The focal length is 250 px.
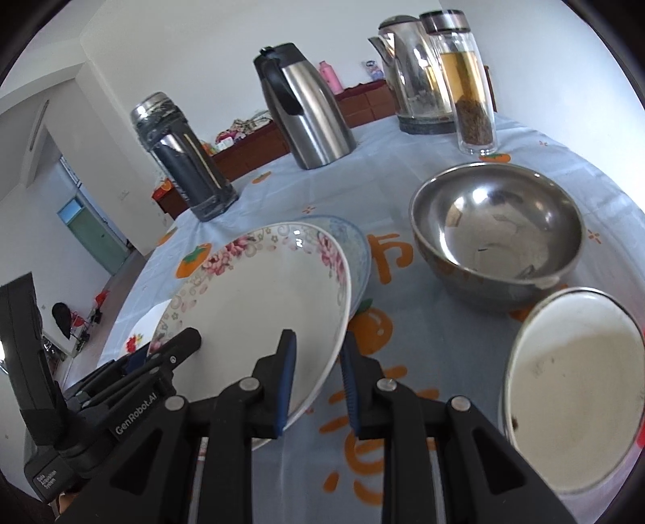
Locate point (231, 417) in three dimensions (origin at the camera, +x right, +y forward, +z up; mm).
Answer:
(-25, 63, -43)

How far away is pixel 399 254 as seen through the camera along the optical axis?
0.693 feet

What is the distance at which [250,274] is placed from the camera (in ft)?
0.67

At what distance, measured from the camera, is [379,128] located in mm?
487

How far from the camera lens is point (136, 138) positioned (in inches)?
81.54

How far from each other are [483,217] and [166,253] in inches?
24.60

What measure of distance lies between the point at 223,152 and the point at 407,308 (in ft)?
7.78

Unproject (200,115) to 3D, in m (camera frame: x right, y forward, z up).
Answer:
(-1.228, 2.022, 1.716)

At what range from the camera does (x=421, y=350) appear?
14.9 centimetres

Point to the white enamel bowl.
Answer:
[576, 387]

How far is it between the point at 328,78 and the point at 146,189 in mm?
2640

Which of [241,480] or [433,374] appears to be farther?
[433,374]

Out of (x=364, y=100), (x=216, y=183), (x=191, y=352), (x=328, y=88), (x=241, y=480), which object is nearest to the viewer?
(x=241, y=480)

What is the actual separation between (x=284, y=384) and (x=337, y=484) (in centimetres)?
9.2

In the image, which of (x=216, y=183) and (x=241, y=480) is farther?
(x=216, y=183)

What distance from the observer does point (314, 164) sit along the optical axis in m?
0.44

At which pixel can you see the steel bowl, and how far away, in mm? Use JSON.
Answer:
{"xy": [496, 238], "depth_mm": 144}

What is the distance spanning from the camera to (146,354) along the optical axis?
0.527ft

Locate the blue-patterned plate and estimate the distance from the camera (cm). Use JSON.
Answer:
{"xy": [355, 246], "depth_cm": 20.1}

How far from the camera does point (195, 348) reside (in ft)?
0.57
